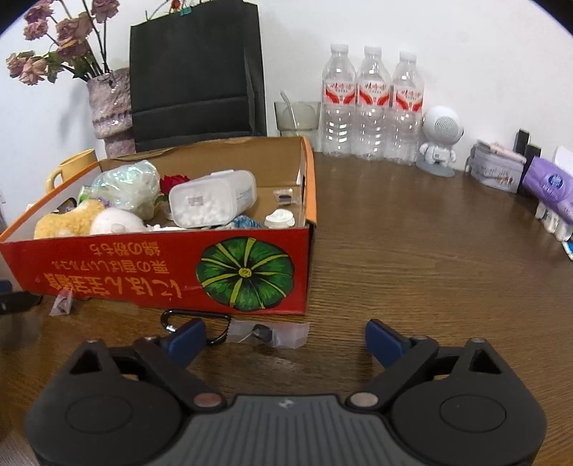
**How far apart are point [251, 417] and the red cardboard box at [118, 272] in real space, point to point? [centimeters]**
15.8 cm

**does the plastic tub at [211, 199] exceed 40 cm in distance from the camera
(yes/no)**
no

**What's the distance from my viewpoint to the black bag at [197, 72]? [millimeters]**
357 mm

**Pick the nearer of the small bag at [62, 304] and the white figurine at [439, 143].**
the small bag

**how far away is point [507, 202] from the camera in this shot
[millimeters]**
346 mm

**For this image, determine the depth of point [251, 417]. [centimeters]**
5.0 cm

